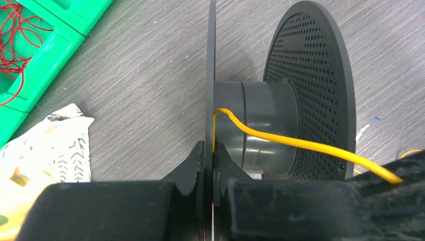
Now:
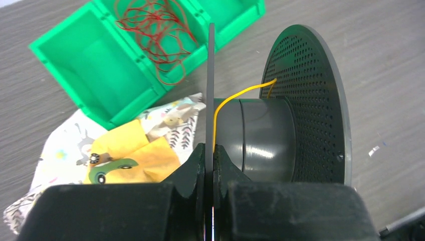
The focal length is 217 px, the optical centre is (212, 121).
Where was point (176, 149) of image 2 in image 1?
hidden
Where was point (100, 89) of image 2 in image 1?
out of view
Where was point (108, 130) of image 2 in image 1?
out of view
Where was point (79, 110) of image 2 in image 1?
out of view
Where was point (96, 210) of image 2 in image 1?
on the gripper
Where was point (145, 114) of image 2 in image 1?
[4, 150]
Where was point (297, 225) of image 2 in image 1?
on the gripper
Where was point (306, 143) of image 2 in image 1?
moved
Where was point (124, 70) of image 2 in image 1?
out of view
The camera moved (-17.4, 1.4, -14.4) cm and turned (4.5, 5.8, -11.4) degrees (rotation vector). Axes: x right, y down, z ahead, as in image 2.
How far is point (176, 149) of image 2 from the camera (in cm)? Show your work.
In image 1: hidden, so can't triangulate
Depth by eye ~ 41.1 cm
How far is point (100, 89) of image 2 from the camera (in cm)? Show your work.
In image 1: out of view, so can't triangulate
Depth by eye ~ 41.0 cm
